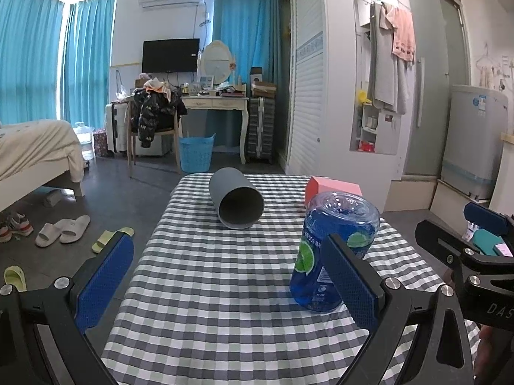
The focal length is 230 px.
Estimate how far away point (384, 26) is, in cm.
94.0
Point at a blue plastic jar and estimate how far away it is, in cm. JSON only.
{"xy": [320, 229], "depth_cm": 17.0}
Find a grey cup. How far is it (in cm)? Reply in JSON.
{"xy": [236, 203], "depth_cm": 38.9}
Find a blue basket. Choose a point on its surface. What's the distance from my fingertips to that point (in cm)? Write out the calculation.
Where the fingertips would meet: at (226, 229), depth ~ 13.1 cm
Blue basket: at (197, 152), depth ~ 207.3 cm
Ahead = object depth - fingertip depth = 207.3 - 13.1 = 194.2 cm
Right of the fingertips ~ -26.8 cm
Down from the fingertips ~ -18.8 cm
Total distance = sqrt(ahead**2 + right**2 + down**2) = sqrt(194.2**2 + (-26.8)**2 + (-18.8)**2) = 196.9 cm
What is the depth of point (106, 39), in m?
2.621
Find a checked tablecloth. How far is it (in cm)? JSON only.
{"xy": [219, 308], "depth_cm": 19.8}
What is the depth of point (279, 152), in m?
2.500
